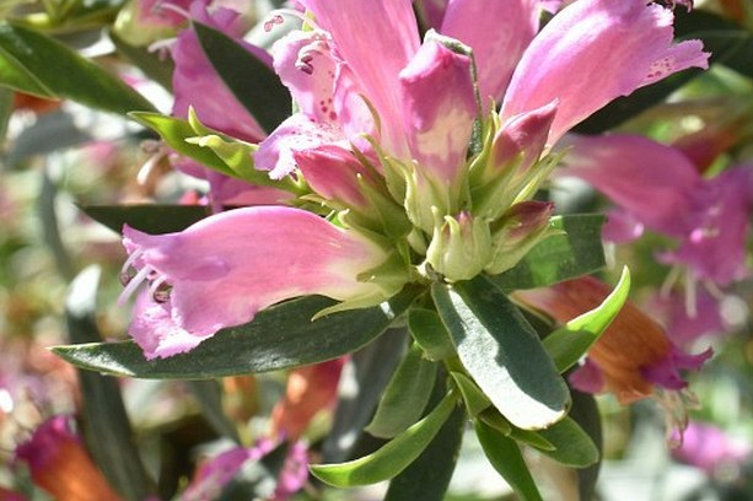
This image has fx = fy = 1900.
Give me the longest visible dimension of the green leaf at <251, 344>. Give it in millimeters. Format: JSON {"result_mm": 33}
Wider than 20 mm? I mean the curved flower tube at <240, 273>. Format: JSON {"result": false}
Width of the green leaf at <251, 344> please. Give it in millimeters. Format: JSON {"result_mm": 8}
